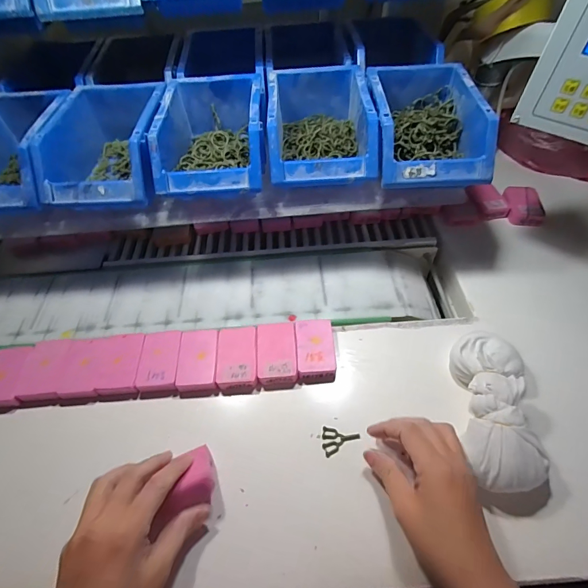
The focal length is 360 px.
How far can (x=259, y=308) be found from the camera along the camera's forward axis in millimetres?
466

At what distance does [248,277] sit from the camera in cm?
50.0

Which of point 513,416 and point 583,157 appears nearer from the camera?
point 513,416

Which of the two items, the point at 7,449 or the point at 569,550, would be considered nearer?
the point at 569,550

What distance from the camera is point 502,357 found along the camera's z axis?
1.255 feet

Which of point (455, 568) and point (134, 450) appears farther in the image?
point (134, 450)

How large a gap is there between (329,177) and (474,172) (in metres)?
0.16

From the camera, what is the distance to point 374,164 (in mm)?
406

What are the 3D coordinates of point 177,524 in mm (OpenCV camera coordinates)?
(-98, 193, 302)

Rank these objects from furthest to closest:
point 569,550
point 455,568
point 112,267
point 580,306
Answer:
point 112,267, point 580,306, point 569,550, point 455,568

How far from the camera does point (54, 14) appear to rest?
0.42 metres

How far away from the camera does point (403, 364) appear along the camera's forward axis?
1.393 feet

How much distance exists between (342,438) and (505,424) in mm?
152

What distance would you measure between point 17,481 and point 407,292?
0.49 meters

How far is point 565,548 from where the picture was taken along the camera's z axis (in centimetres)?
31.2

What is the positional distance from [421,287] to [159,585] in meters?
0.42

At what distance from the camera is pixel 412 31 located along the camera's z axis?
1.845 ft

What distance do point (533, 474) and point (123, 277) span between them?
1.721ft

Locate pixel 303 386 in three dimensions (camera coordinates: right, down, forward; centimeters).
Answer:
(1.1, 10.5, 41.0)

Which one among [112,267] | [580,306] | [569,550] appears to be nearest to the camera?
[569,550]

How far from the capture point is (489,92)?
0.59m

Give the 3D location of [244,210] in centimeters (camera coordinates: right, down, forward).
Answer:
(-6.0, -10.1, 43.6)

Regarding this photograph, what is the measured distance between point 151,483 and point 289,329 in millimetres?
210
